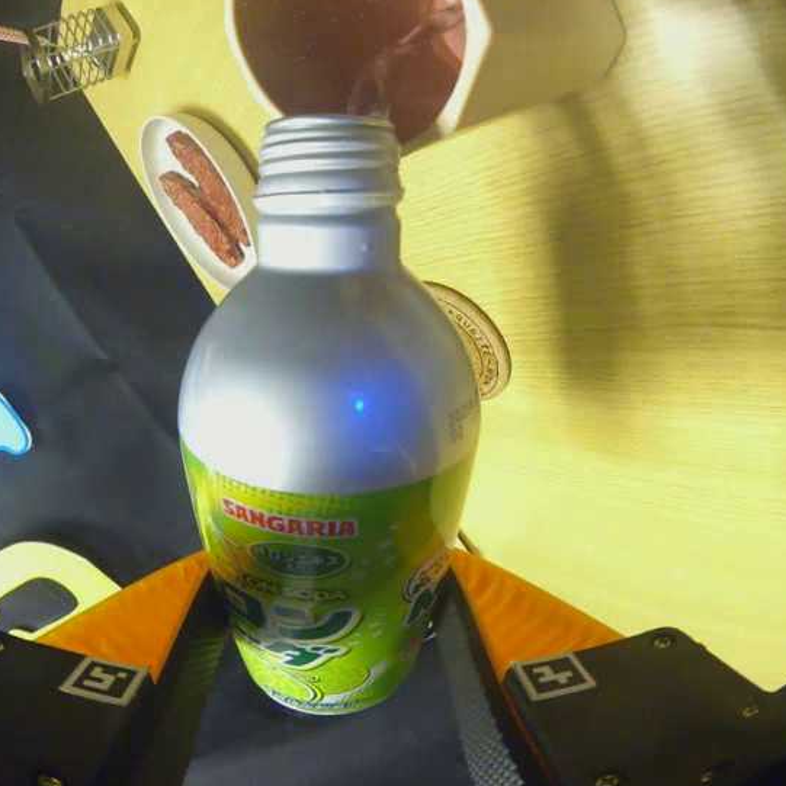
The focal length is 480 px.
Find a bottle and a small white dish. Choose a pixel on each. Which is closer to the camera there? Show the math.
Bottle: pixel (326, 381), depth ~ 7.6 cm
Small white dish: pixel (172, 124), depth ~ 34.1 cm
Comparison: 7.6 < 34.1
Closer: bottle
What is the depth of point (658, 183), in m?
0.14
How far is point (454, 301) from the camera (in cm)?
28.7
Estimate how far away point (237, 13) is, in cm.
10.2
